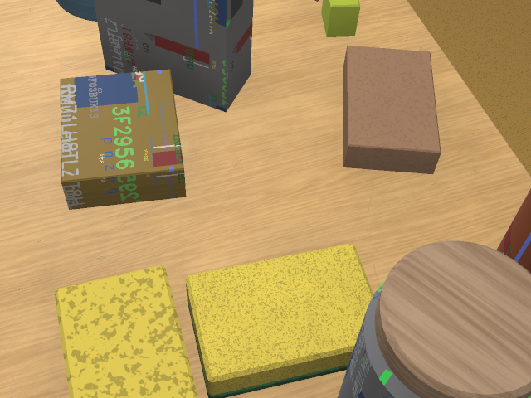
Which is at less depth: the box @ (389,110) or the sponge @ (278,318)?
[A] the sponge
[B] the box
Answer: A
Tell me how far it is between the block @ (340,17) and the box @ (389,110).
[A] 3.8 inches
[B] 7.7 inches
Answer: A
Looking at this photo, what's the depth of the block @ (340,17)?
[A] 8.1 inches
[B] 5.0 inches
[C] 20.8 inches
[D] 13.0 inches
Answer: C
